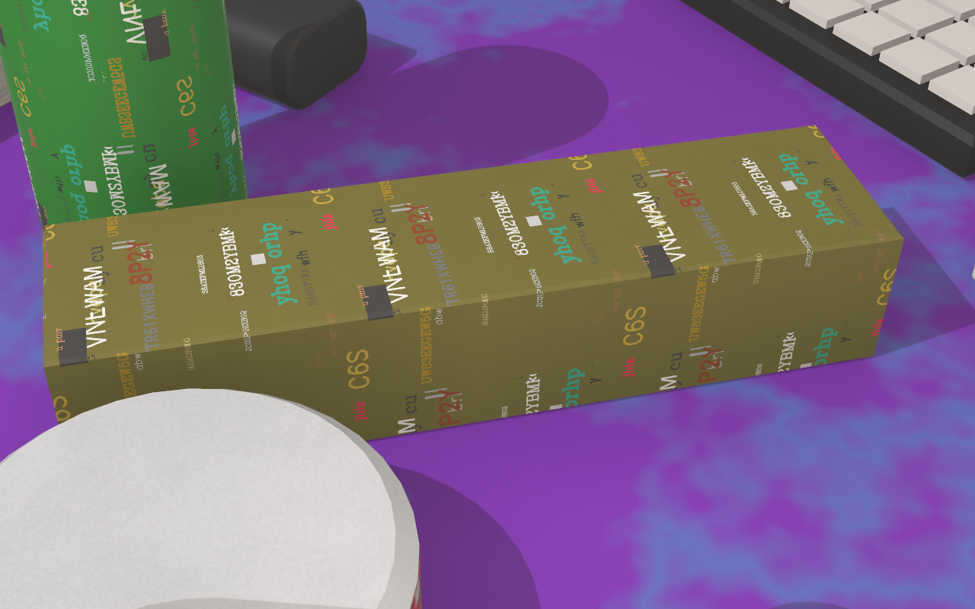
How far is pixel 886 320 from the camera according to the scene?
1.110ft

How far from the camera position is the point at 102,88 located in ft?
1.011

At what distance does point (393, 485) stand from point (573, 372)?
0.068 metres

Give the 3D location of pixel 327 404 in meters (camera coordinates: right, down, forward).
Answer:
(-0.034, 0.021, 0.294)

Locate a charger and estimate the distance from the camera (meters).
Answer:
[295,46], 0.390 meters

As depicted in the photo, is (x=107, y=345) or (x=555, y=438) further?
(x=555, y=438)

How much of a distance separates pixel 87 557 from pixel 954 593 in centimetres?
16.7

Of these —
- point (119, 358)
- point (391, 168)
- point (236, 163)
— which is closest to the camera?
point (119, 358)

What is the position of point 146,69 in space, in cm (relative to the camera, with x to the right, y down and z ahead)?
(-7.6, -5.2, 30.8)

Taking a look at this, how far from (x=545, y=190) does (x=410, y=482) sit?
73 mm

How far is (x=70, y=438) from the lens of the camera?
0.839 feet

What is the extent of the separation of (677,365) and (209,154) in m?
0.123

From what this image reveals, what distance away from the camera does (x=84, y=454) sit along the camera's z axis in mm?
253

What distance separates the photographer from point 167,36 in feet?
1.007

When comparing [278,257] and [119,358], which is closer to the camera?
[119,358]

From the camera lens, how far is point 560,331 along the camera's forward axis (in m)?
0.297

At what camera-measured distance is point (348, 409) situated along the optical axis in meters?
0.296

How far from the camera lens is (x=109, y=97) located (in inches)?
12.19
